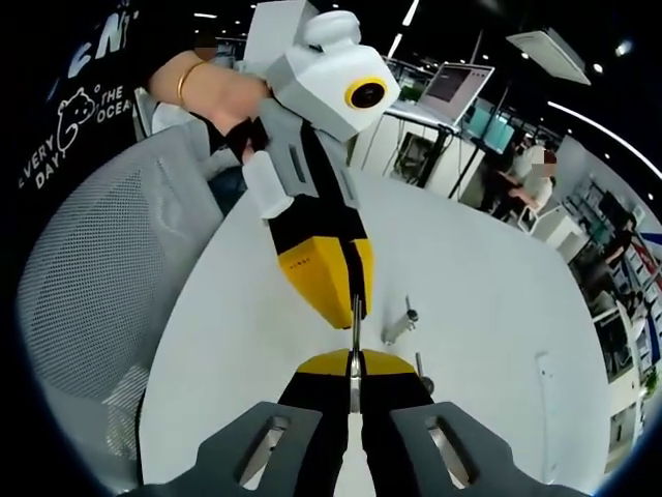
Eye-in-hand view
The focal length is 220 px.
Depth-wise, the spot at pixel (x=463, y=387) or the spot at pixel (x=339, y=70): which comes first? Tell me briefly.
The spot at pixel (x=339, y=70) sits closer.
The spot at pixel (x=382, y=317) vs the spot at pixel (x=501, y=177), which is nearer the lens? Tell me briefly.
It's the spot at pixel (x=382, y=317).
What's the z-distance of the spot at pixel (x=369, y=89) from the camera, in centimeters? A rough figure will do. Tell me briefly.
Estimated at 11 centimetres.
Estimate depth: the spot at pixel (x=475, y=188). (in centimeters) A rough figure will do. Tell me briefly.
I'd estimate 267 centimetres.
